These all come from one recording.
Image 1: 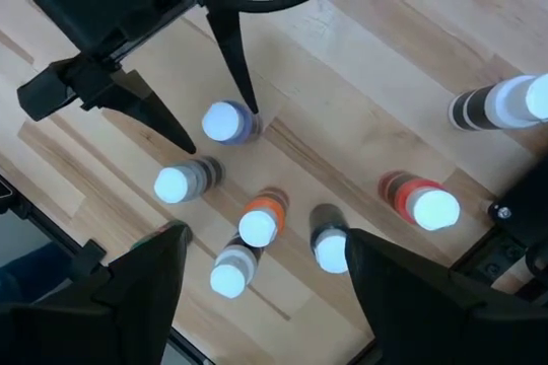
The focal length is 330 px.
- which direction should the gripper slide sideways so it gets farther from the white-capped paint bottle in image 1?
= right
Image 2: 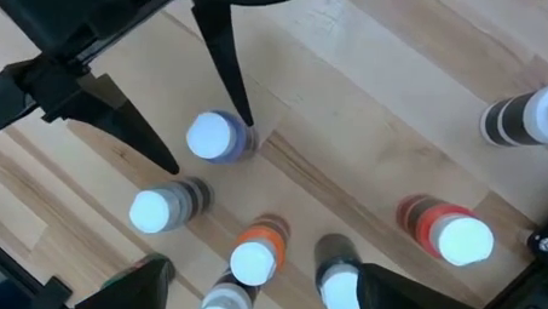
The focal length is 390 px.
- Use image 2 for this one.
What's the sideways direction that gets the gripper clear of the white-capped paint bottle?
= right
